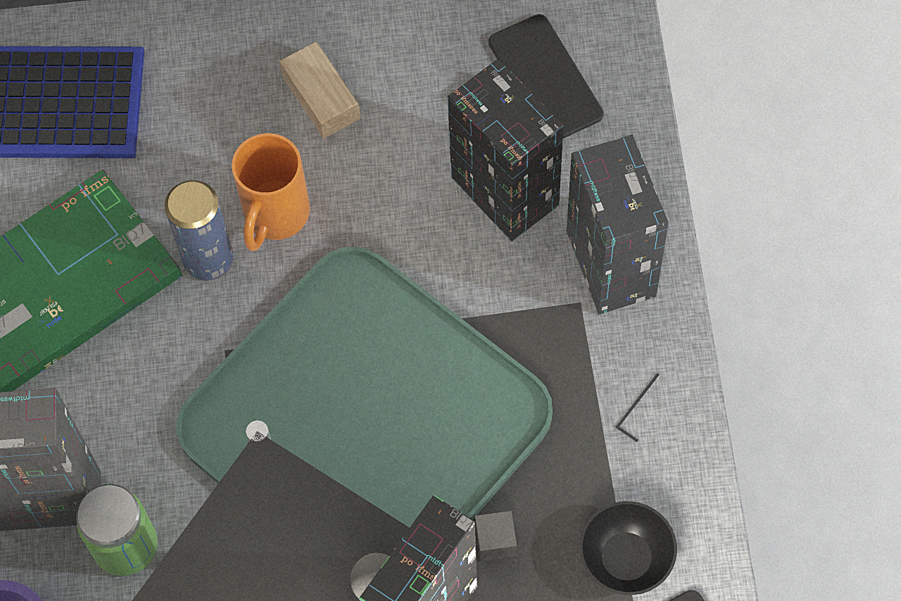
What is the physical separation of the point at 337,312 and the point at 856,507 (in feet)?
3.123

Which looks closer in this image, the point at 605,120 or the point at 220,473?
the point at 220,473

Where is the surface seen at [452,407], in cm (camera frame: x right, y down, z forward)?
(0.2, 10.7, 213.7)

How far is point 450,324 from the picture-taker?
7.129 ft

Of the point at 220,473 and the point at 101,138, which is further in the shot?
the point at 101,138

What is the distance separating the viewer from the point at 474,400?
214.0 cm

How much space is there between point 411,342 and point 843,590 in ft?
2.920

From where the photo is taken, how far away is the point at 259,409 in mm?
2141

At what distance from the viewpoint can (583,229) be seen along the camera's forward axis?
211.5 cm

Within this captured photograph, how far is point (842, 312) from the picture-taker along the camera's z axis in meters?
2.933

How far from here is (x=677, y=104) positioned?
120.76 inches

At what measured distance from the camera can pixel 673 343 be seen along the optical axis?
7.096 feet

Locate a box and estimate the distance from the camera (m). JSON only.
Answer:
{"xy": [616, 224], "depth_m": 2.019}

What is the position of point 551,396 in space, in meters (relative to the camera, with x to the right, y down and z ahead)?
(0.102, 0.097, 2.143)

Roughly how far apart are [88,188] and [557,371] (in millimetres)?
525

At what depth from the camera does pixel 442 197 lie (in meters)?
2.234

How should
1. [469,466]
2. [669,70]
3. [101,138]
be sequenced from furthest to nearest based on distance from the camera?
1. [669,70]
2. [101,138]
3. [469,466]

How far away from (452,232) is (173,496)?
1.303ft

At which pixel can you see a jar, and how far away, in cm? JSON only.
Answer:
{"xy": [116, 530], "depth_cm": 198.9}
